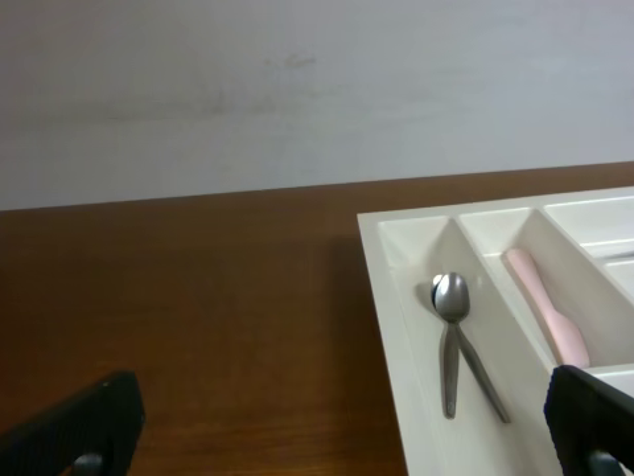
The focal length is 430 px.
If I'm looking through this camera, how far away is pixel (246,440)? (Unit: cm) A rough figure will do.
28 centimeters
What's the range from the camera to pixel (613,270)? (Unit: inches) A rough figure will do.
13 inches
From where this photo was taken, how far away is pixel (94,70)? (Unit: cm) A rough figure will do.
56 centimeters
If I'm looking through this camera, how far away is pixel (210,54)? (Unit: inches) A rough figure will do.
22 inches
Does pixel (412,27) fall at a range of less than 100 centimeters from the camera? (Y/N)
Y
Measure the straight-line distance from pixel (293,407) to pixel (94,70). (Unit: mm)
502 millimeters
